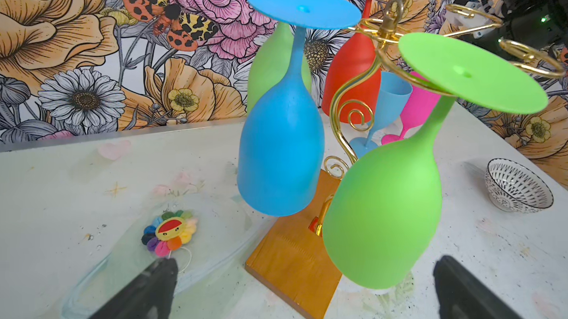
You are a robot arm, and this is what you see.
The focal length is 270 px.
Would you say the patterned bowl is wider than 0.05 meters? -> yep
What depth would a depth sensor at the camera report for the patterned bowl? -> 0.565 meters
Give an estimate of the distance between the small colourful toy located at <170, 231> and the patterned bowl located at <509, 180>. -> 0.650 meters
